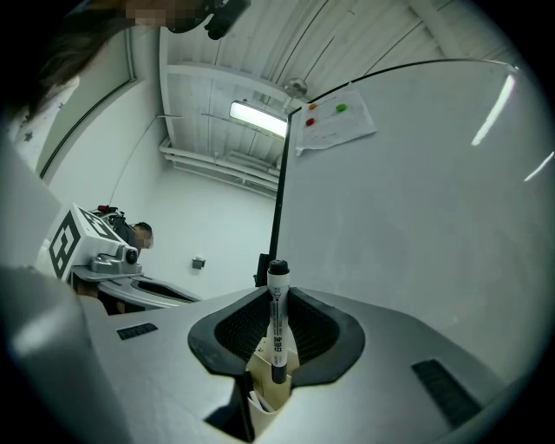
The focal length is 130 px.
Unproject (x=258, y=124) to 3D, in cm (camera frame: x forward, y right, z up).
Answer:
(131.5, -22.0, 112.9)

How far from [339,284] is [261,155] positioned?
243.1cm

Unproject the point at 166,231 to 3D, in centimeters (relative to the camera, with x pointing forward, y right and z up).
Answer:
(177.7, -181.8, -15.9)

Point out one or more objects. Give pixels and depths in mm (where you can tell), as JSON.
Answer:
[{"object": "whiteboard", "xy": [416, 216]}, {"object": "black cap", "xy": [277, 267], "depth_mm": 95}, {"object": "green magnet", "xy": [341, 108], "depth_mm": 275}]

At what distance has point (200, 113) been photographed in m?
1.438

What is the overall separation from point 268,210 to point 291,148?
7.488 ft

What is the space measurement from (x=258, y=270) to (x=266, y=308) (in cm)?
17.5

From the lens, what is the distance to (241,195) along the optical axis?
2.473m

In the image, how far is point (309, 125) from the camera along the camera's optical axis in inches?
13.57

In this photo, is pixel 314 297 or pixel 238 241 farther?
pixel 238 241

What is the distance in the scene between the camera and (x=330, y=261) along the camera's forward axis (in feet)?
0.613

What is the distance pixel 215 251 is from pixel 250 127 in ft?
6.640

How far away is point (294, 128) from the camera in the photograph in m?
0.394

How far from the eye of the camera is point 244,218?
238.7cm

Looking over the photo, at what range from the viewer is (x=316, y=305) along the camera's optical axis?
2.86 inches

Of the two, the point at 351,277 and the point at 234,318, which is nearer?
the point at 234,318

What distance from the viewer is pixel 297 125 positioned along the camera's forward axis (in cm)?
39.1

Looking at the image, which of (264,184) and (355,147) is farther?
(264,184)
